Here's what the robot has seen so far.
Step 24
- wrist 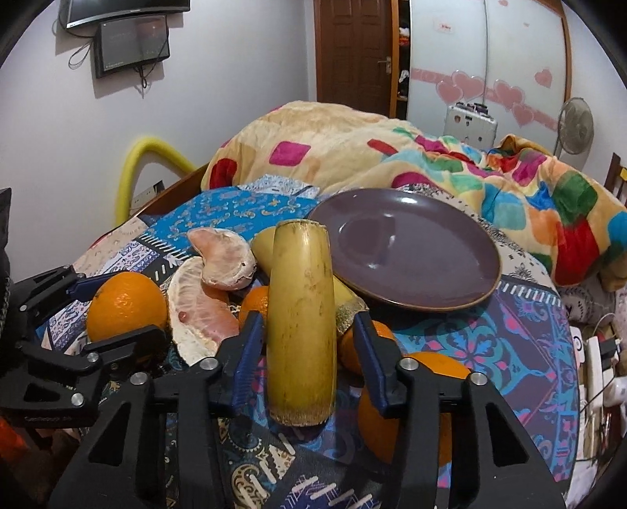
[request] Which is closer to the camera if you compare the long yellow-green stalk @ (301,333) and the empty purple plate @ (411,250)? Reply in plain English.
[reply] Looking at the long yellow-green stalk @ (301,333) and the empty purple plate @ (411,250), the camera sits closer to the long yellow-green stalk.
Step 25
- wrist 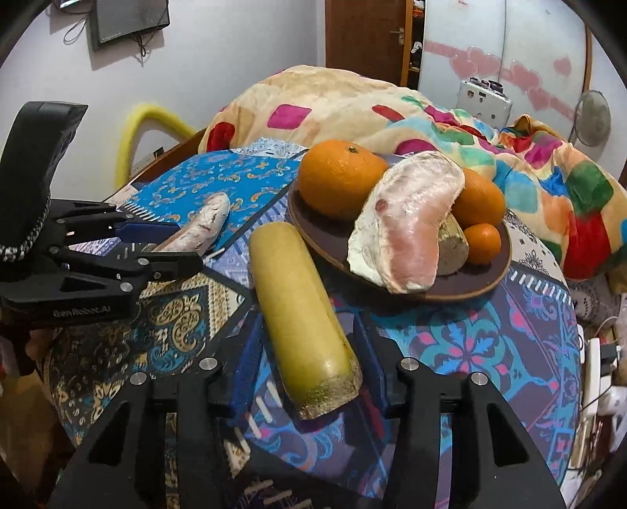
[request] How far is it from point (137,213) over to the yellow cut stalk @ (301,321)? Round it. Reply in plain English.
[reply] The direct distance between point (137,213) and the yellow cut stalk @ (301,321) works out to 0.23 metres.
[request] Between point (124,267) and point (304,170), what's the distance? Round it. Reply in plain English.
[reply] Point (124,267) and point (304,170) sit about 0.13 metres from each other.
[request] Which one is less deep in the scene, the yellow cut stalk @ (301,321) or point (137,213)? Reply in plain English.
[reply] Weighing the yellow cut stalk @ (301,321) against point (137,213) for camera distance, the nearer is the yellow cut stalk @ (301,321).
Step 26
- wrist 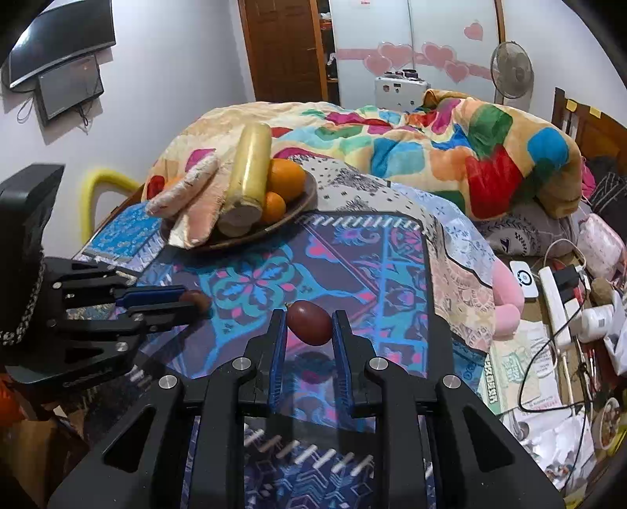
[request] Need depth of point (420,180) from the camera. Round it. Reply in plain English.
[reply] The distance from the camera to point (420,180) is 0.41 metres.
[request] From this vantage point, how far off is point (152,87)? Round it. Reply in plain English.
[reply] The picture puts point (152,87) at a depth of 1.09 metres.
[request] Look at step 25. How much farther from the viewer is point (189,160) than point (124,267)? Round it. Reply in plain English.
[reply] The depth of point (189,160) exceeds that of point (124,267) by 0.20 metres.
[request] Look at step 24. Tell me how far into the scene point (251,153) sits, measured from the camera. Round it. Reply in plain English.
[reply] From where the picture was taken, point (251,153) is about 0.61 metres away.
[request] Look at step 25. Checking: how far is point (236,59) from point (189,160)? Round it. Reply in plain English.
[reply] Taking depth into account, point (236,59) and point (189,160) are 1.50 metres apart.
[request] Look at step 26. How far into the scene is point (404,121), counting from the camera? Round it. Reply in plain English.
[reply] The camera is separated from point (404,121) by 0.78 metres.
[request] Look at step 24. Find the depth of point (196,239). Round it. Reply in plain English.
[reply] Relative to the camera, point (196,239) sits at a depth of 0.22 metres.
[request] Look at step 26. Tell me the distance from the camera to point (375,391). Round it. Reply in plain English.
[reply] Point (375,391) sits 0.07 metres from the camera.
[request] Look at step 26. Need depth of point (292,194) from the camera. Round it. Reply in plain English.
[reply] Relative to the camera, point (292,194) sits at a depth of 0.25 metres.
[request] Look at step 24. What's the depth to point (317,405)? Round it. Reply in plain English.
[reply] Point (317,405) lies at roughly 0.09 metres from the camera.
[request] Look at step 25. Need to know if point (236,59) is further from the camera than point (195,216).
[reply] yes
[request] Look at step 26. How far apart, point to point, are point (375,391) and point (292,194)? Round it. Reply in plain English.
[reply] Point (375,391) and point (292,194) are 0.22 metres apart.
